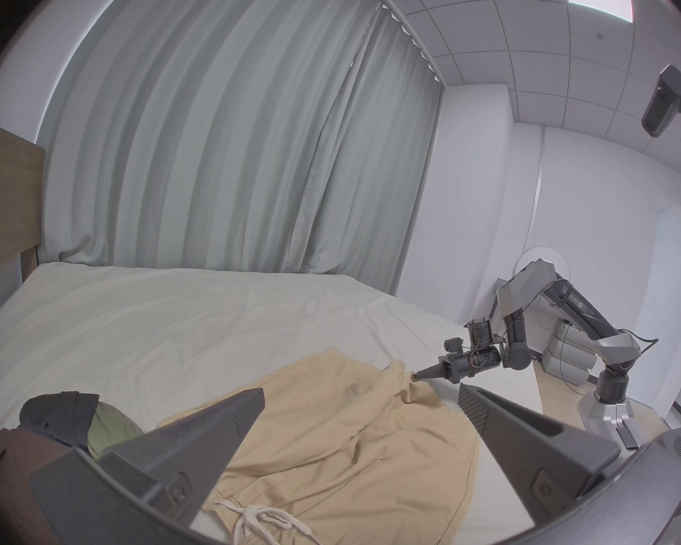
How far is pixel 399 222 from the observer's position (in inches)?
81.20

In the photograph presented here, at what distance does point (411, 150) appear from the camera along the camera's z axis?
1851 mm

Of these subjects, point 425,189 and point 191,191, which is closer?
point 191,191

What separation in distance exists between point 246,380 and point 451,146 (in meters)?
2.657

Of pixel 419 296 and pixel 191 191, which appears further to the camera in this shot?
pixel 419 296

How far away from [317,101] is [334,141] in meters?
0.289

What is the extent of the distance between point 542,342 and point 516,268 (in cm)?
95.6

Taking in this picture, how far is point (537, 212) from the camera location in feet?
5.834

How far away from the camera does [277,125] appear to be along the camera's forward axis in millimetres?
1021

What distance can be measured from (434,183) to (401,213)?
1.829 ft

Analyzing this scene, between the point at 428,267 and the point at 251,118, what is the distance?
2009 millimetres

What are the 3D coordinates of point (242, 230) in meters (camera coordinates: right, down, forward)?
(-0.549, -0.235, 1.108)

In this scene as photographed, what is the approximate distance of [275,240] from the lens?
1313 mm

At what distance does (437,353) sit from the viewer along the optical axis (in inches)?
25.90

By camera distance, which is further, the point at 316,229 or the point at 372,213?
the point at 372,213

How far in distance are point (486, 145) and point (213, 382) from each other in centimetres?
275.6

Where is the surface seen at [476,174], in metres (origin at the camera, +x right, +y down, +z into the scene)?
(1.396, -1.048, 1.815)

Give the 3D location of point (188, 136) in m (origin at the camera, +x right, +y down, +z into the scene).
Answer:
(-0.710, -0.632, 0.750)

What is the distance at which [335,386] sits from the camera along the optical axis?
15.65 inches

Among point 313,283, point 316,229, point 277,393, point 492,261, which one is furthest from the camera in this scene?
point 492,261

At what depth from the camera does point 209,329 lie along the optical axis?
1.634ft

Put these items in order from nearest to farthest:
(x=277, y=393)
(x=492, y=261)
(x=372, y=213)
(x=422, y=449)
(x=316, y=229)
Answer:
(x=422, y=449) < (x=277, y=393) < (x=316, y=229) < (x=372, y=213) < (x=492, y=261)

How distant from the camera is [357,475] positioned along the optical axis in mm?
205
